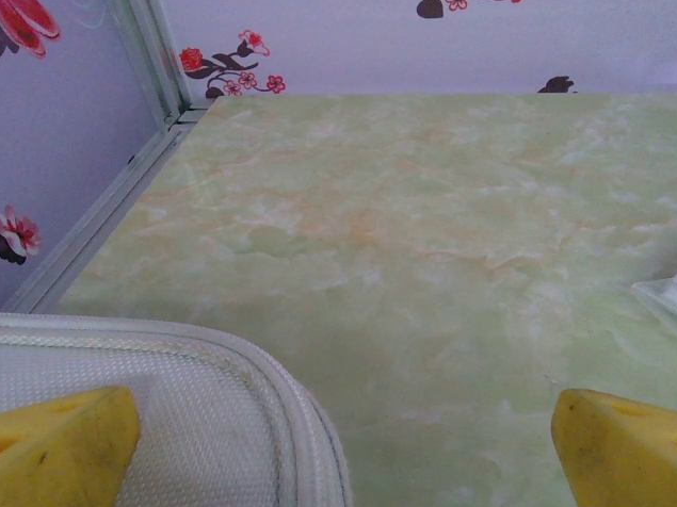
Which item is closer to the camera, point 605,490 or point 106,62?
point 605,490

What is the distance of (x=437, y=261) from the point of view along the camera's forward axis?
247 mm

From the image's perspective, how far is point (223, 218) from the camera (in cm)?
29.2

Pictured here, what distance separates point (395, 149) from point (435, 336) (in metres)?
0.179

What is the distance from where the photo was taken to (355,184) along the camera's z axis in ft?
1.011

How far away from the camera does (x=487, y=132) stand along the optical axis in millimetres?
345

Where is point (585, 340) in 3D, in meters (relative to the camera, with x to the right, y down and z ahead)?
(0.120, 0.042, 0.202)

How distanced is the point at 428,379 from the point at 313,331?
6.2 centimetres

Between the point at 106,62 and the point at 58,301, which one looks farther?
the point at 106,62

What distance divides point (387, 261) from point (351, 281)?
0.087 ft

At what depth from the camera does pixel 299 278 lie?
247 mm

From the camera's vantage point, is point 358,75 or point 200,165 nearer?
point 200,165

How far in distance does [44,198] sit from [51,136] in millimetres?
49

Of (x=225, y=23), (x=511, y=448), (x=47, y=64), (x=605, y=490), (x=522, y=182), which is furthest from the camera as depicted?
(x=225, y=23)

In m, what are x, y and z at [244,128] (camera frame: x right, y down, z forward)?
(-0.086, -0.115, 0.384)

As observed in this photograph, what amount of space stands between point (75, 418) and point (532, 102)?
0.408m

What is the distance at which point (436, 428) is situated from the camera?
0.584ft

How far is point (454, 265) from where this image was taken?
0.243 meters

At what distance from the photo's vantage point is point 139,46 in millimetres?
412

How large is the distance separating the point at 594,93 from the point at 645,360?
0.285 metres

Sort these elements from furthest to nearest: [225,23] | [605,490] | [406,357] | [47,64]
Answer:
1. [225,23]
2. [47,64]
3. [406,357]
4. [605,490]

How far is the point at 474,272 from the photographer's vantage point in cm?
23.9

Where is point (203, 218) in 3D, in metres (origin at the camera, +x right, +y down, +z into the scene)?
(-0.095, -0.024, 0.294)
